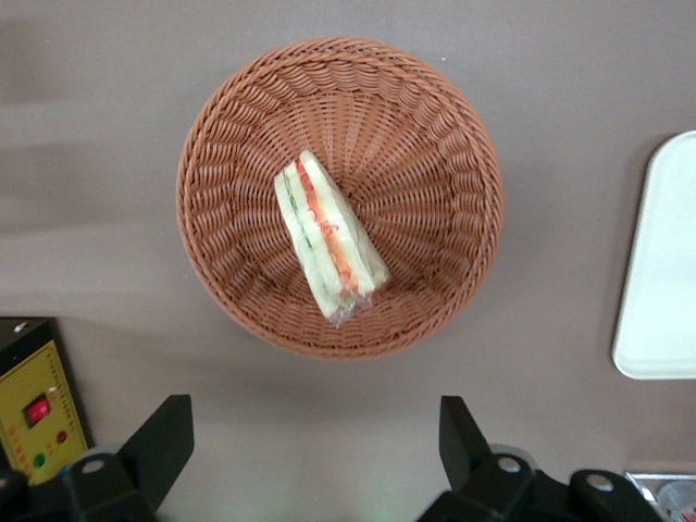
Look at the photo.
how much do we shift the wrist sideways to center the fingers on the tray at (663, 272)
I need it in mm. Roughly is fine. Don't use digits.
three hundred thirty-six millimetres to the right
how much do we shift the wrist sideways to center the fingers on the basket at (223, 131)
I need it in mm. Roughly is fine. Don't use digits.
ninety-nine millimetres to the left
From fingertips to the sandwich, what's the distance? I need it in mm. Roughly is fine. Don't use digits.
one hundred ninety-seven millimetres
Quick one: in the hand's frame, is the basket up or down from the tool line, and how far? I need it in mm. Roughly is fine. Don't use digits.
one hundred thirty-five millimetres up
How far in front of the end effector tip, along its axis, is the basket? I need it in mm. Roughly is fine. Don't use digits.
two hundred thirty-three millimetres
